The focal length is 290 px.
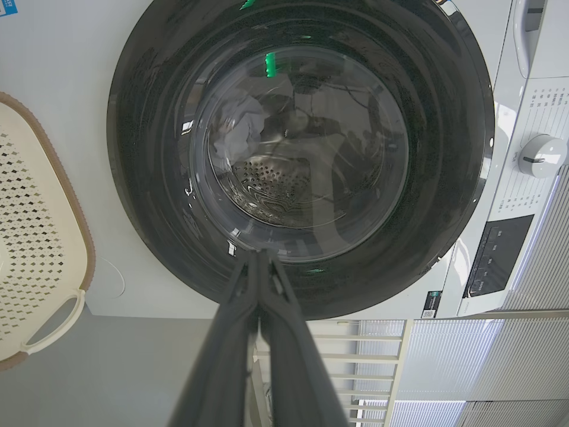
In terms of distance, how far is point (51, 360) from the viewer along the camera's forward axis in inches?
18.42

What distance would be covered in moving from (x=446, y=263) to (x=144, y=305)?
0.51m

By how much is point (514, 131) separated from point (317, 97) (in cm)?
23.6

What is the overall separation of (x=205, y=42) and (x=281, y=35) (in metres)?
0.08

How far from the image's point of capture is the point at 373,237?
415 millimetres

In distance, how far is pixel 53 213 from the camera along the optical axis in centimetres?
38.7

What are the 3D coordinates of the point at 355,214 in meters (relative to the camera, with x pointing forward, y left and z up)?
(0.428, -0.102, -0.003)

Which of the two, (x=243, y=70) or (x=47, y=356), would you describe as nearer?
(x=243, y=70)

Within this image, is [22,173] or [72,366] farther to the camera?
[72,366]

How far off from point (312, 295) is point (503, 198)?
28.5cm

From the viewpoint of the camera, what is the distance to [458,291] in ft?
1.51

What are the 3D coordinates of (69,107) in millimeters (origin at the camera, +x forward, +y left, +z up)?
(349, 281, 138)

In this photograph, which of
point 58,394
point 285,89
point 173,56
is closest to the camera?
point 173,56

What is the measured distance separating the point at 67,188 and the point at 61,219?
50mm

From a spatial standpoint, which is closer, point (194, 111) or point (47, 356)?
point (194, 111)

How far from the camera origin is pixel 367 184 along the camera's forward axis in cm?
41.0

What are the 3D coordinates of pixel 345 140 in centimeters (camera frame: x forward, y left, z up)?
(39.5, -8.2, 9.9)

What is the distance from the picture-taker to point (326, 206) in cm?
43.8

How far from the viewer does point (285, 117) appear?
0.39 meters

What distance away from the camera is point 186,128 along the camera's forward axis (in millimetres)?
358

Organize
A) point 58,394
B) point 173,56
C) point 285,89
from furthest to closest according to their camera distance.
point 58,394 → point 285,89 → point 173,56

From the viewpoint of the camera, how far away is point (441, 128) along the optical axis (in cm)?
32.9

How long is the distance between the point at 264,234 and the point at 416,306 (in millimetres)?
271
